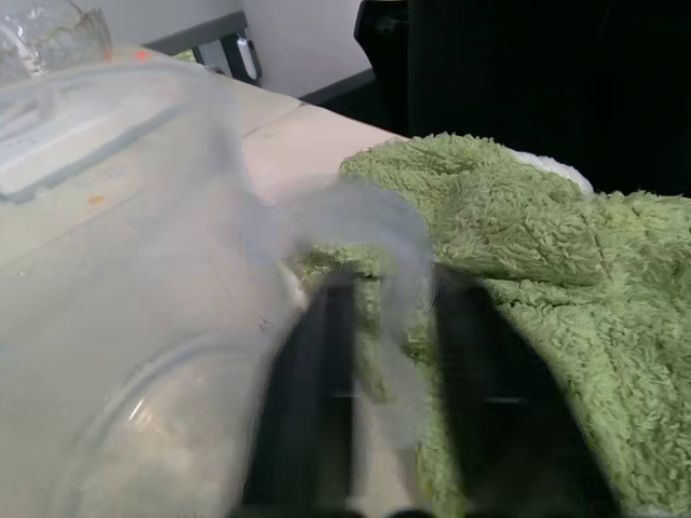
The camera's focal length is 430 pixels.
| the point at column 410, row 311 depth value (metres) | 0.10 |
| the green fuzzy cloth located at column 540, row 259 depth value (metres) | 0.10 |
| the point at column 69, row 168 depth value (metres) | 0.31 |
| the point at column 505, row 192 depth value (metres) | 0.12 |
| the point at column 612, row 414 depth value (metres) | 0.08 |
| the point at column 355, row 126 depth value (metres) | 0.28 |
